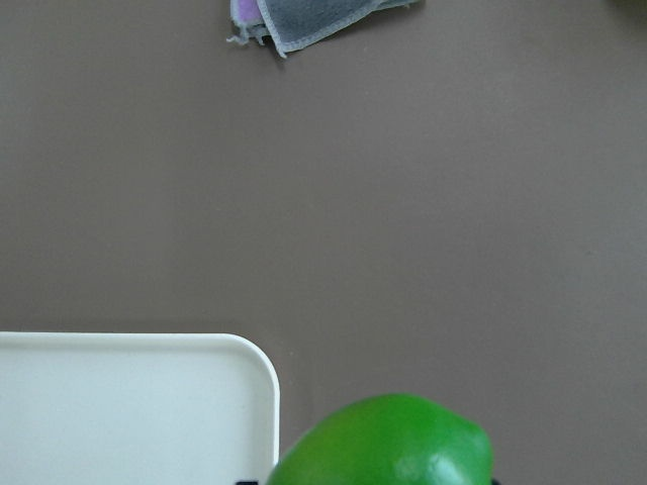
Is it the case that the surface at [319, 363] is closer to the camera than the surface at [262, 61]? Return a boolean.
true
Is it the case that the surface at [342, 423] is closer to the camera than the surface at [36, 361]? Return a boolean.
true
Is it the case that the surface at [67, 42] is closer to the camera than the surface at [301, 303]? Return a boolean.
false
